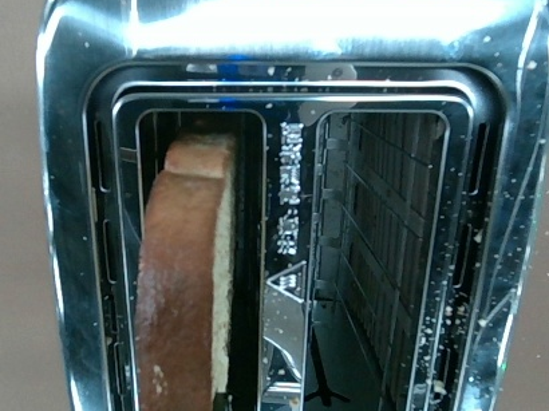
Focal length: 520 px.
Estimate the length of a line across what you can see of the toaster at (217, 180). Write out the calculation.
Physical size ~ 14.8 cm
Edge pixels: (43, 155), (533, 228)
Apparent size = sqrt((533 - 43)**2 + (228 - 155)**2) = 495 px
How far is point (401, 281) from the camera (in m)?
0.186
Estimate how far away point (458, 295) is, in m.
0.162
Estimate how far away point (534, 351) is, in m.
0.373
